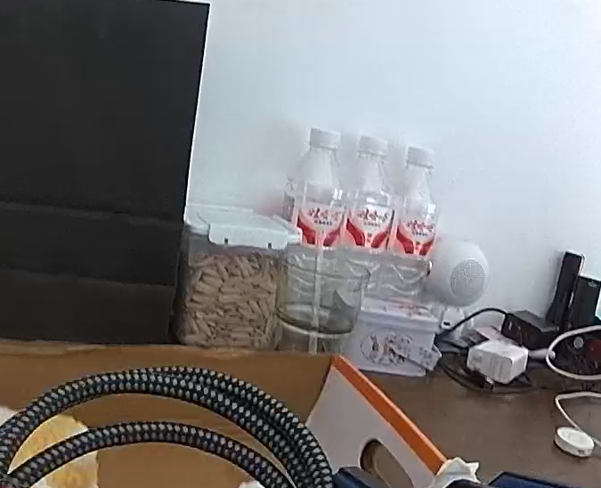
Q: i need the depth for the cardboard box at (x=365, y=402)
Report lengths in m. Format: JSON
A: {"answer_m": 0.444}
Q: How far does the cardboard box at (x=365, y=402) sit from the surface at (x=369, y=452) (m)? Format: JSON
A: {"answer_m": 0.035}
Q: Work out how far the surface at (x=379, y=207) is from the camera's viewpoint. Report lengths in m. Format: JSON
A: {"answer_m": 0.752}
